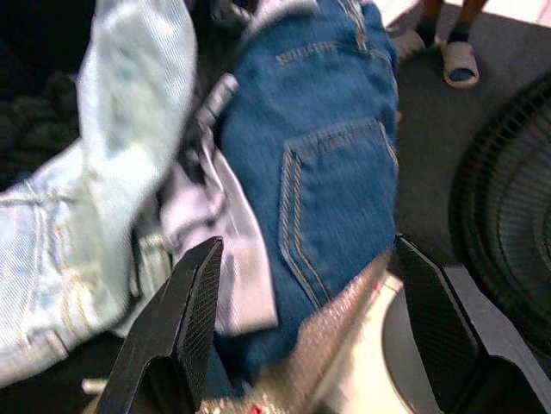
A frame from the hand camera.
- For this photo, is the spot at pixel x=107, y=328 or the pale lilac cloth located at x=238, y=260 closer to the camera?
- The pale lilac cloth located at x=238, y=260
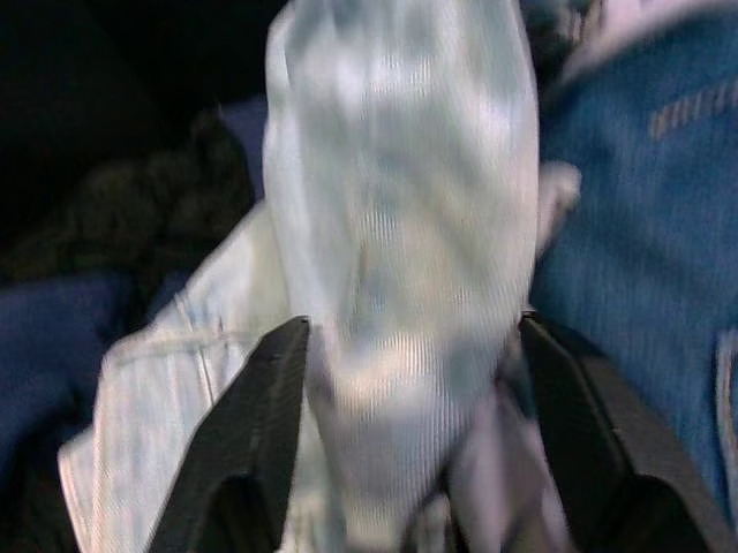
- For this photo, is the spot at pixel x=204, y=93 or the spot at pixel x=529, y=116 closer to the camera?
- The spot at pixel x=529, y=116
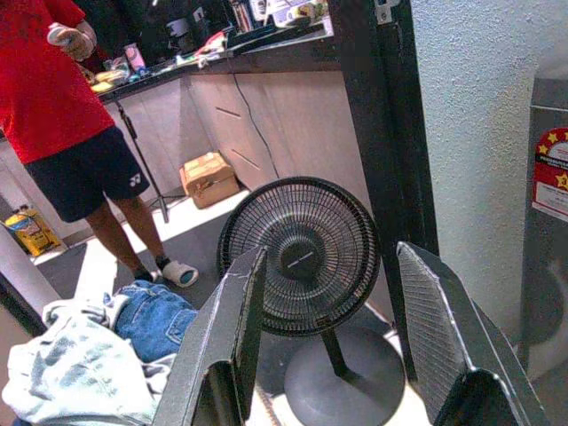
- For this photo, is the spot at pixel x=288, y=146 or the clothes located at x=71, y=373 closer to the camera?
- The clothes located at x=71, y=373
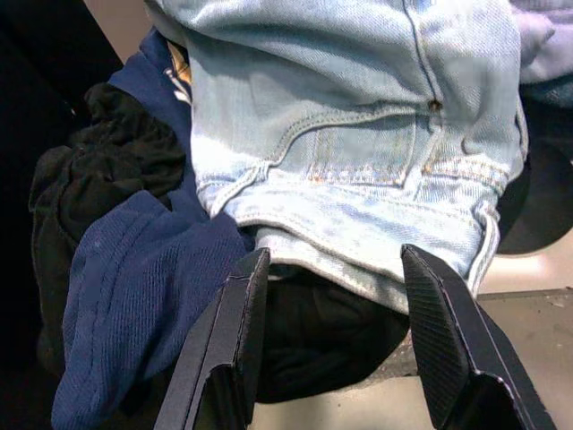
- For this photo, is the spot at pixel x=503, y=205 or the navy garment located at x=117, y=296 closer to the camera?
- The navy garment located at x=117, y=296
